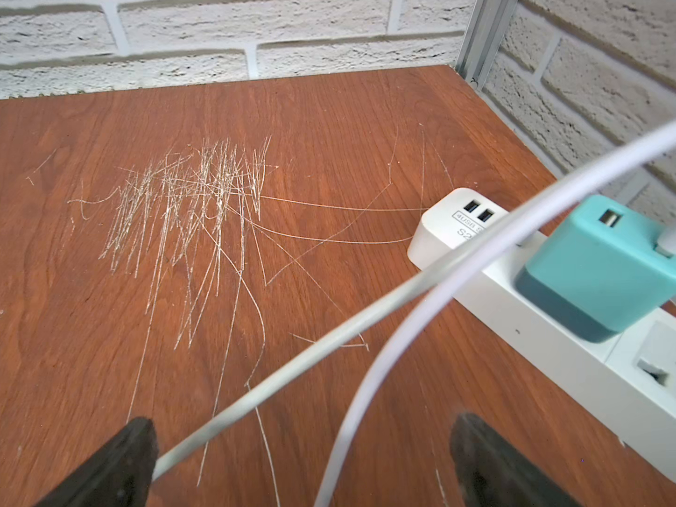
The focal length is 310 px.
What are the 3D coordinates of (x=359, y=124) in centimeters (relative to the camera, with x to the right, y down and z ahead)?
(2.0, -12.2, 32.5)

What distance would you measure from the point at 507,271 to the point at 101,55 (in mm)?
450

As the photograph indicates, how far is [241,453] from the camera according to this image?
14.3 centimetres

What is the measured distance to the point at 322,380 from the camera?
6.57 inches

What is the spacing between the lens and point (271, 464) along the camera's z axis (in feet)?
0.466

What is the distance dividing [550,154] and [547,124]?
1.16 inches

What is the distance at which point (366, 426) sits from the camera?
0.512 ft

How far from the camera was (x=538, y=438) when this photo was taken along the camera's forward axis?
160mm

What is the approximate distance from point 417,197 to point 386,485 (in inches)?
7.44

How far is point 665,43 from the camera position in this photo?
10.15 inches

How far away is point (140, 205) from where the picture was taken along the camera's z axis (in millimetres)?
234

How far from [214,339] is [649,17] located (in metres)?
0.384

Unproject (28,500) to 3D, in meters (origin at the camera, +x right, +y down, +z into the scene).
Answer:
(-0.136, 0.101, 0.124)

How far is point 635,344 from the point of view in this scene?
0.164m

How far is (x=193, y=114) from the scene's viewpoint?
0.315m

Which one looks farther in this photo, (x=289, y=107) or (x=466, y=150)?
(x=289, y=107)

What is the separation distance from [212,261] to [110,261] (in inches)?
2.75

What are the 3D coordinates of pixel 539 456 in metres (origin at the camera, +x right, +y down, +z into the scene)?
(0.093, 0.088, 0.155)

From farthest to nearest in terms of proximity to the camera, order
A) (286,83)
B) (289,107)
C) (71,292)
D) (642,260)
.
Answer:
(286,83), (289,107), (71,292), (642,260)

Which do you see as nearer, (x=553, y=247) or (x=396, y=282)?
(x=553, y=247)

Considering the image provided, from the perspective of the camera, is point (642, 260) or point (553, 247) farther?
point (553, 247)

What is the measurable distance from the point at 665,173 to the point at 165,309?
0.382 m

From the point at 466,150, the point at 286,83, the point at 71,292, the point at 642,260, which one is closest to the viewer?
the point at 642,260
